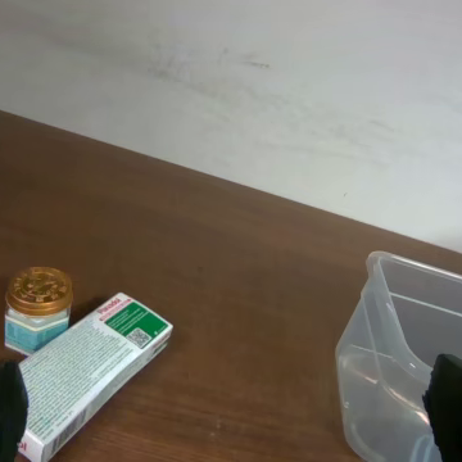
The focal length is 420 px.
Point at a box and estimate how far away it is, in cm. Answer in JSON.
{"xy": [77, 371], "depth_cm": 24.8}
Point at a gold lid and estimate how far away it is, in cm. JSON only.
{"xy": [40, 289], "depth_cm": 26.6}
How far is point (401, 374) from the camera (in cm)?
25.4
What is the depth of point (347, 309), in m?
0.434
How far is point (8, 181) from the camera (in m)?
0.461
